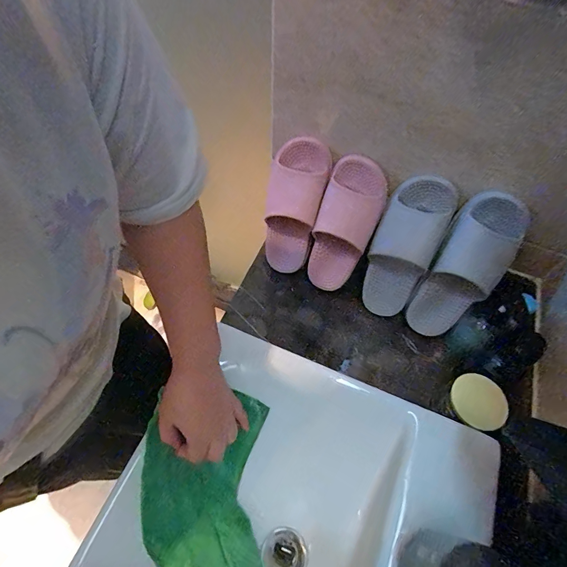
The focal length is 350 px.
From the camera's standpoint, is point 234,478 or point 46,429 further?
point 234,478

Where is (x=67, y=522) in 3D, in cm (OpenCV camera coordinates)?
(-68.8, 76.0, 111.0)

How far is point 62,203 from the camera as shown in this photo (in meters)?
0.218

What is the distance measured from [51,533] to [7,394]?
1.236 meters

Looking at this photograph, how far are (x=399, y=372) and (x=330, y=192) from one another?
0.352 meters

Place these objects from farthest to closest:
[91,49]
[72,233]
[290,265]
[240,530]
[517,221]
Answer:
[290,265] → [517,221] → [240,530] → [72,233] → [91,49]

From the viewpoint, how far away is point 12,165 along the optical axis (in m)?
0.183

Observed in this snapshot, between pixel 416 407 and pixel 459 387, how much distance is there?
11.9 cm

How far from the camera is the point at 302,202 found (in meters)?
0.595

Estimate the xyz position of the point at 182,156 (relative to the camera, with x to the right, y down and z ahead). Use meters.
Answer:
(-0.099, -0.125, 0.343)

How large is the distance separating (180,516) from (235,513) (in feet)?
0.240

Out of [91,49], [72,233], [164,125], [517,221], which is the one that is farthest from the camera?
[517,221]

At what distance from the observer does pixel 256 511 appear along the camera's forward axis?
0.496 meters

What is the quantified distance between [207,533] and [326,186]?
529 millimetres

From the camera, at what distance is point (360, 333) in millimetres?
678

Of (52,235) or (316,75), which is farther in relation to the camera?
(316,75)

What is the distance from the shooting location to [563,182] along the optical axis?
1.413 ft

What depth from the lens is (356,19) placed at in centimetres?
42.5

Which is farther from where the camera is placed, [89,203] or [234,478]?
[234,478]

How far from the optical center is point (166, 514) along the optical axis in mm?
436

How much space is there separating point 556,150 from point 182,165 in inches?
15.94

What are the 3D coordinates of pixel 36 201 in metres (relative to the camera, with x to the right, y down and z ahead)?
(-0.141, -0.047, 0.199)

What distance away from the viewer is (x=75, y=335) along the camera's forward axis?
249 mm
